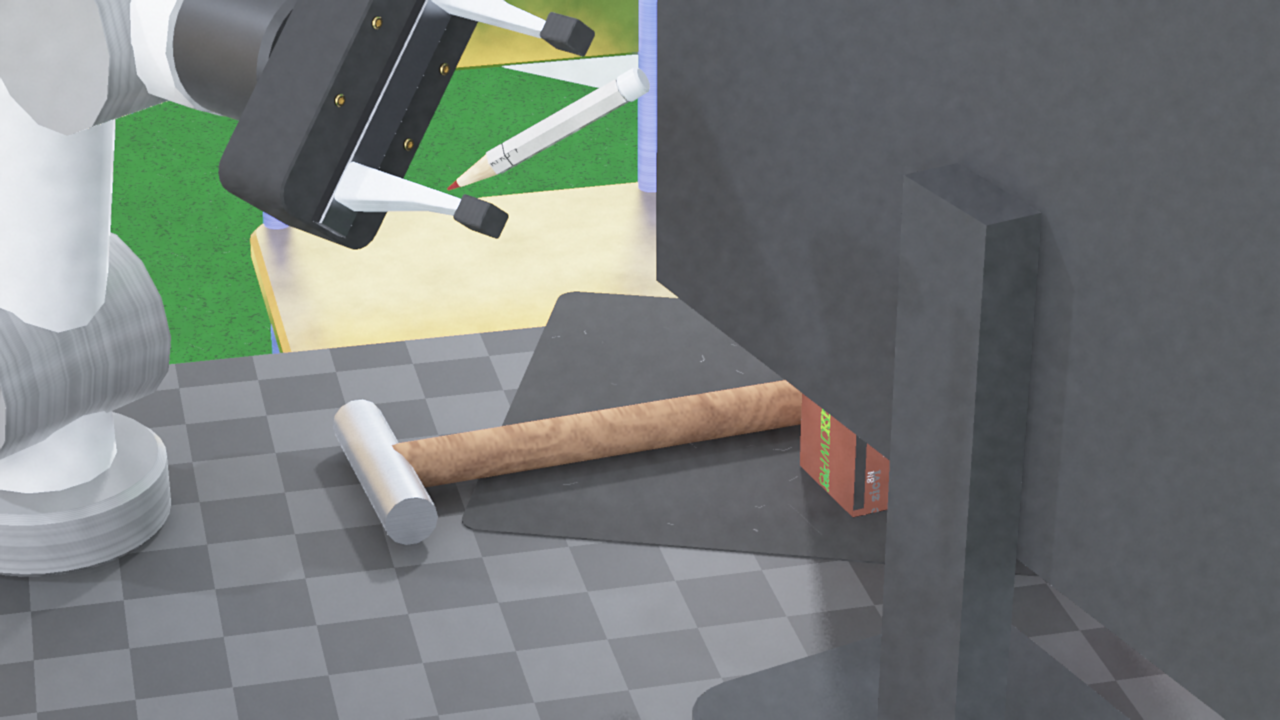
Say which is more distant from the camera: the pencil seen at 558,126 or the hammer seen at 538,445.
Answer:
hammer
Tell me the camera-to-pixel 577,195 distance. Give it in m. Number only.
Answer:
2.67
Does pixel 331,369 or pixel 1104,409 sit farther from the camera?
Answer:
pixel 331,369
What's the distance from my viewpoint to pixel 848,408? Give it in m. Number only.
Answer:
1.15
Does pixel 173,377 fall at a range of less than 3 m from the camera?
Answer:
Yep.
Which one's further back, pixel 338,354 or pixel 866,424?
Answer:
pixel 338,354
